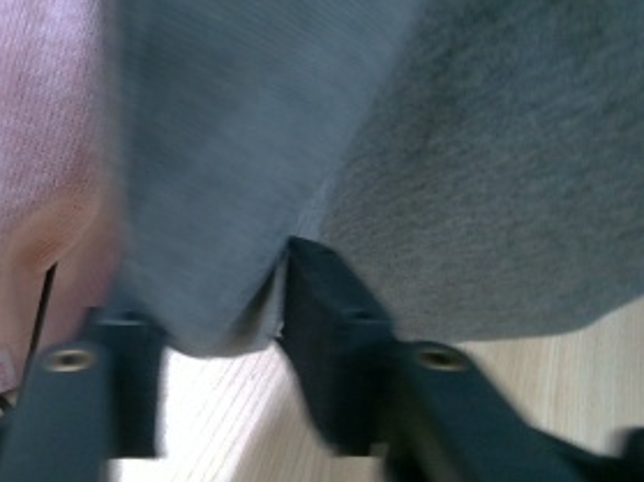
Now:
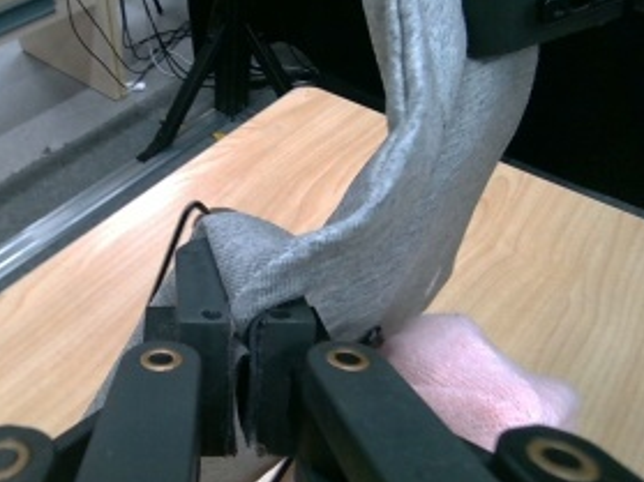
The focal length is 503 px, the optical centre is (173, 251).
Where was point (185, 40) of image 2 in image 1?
out of view
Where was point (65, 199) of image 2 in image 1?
out of view
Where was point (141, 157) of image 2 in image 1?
out of view
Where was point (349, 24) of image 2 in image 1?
out of view
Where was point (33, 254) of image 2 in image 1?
out of view
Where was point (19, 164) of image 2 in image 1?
out of view
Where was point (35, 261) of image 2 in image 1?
out of view
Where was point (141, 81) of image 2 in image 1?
out of view
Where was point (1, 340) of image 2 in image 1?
out of view
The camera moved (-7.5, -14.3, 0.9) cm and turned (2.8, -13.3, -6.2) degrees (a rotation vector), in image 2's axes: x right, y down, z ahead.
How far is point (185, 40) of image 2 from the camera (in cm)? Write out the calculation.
Same point in image 1: out of view, so can't triangulate
Estimated depth ≈ 190.5 cm
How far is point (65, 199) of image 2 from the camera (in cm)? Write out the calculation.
Same point in image 1: out of view, so can't triangulate
Estimated depth ≈ 135.8 cm
